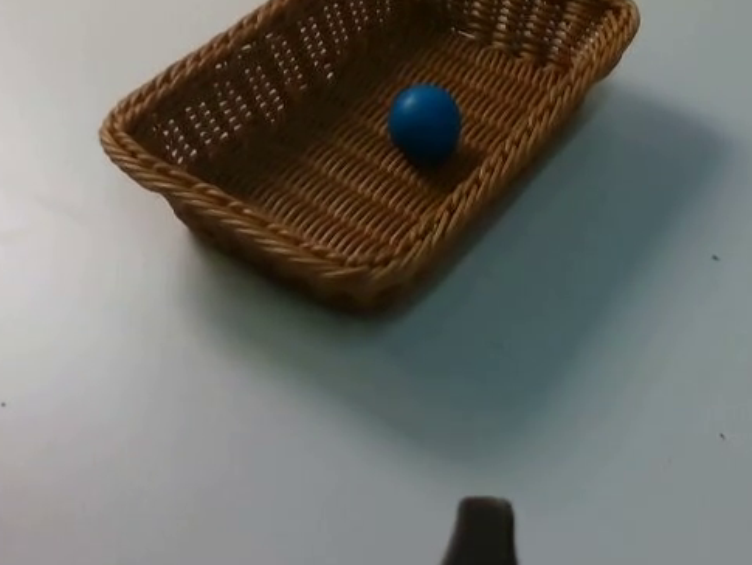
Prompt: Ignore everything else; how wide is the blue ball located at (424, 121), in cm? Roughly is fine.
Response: 4 cm

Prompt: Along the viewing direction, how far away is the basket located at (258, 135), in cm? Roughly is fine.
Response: 58 cm

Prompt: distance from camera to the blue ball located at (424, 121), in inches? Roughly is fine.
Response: 21 in

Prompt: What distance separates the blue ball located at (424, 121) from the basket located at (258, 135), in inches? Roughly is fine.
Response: 4 in

